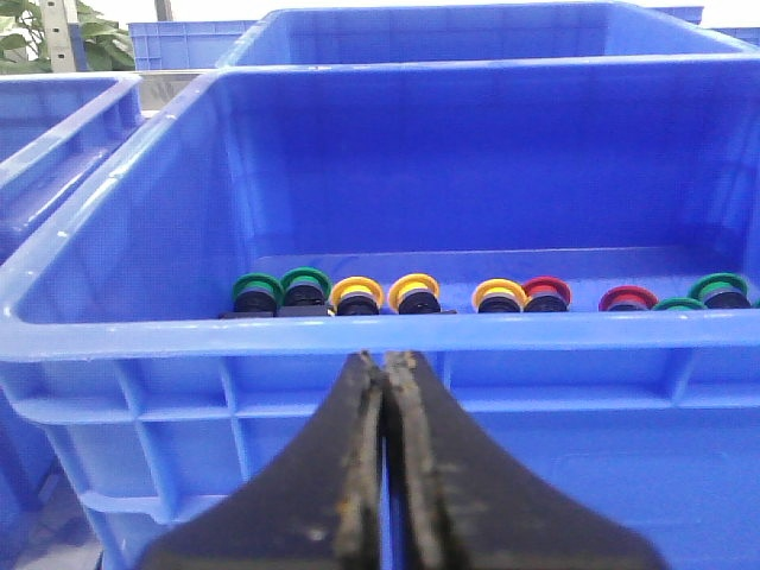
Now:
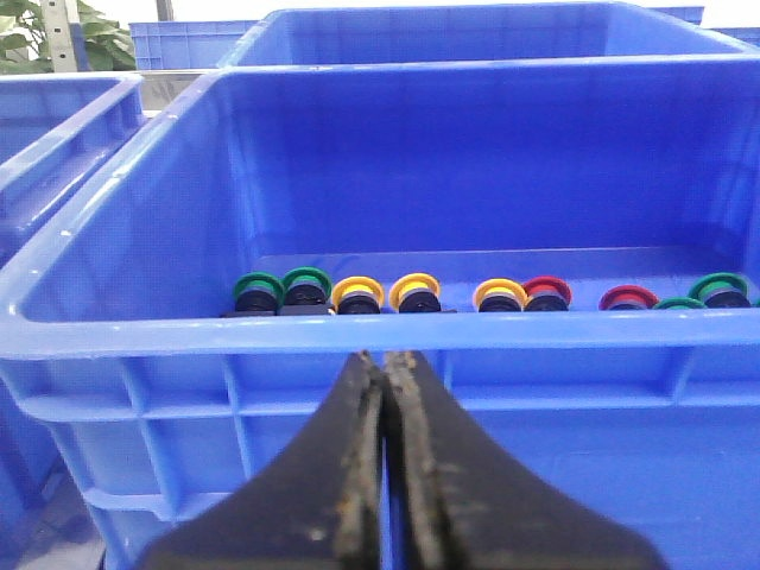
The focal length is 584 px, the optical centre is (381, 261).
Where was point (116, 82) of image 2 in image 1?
[114, 82]
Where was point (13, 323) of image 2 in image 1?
[9, 325]
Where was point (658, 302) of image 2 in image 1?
[658, 302]
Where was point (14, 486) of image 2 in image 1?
[12, 488]
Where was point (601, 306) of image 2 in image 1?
[601, 307]
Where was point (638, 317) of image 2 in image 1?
[638, 318]
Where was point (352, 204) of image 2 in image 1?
[351, 205]
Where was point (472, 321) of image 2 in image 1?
[471, 322]
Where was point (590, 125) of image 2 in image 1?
[590, 125]
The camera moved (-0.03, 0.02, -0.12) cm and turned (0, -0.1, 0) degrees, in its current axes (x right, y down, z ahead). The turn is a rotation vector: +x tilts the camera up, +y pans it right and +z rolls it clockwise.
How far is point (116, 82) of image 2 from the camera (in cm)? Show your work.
In image 1: (114, 82)
Lens distortion: small
Without the rotation = (114, 82) rotated by (0, 0.1, 0) degrees = (115, 82)
Shift in x = 115 - 116 = -1 px, too small to triangulate
Estimated depth: about 42.6 cm
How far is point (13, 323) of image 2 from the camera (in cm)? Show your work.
In image 1: (9, 325)
Lens distortion: small
Without the rotation = (9, 325) rotated by (0, 0.1, 0) degrees = (10, 325)
Shift in x = 10 - 13 = -3 px, too small to triangulate
Estimated depth: about 17.2 cm
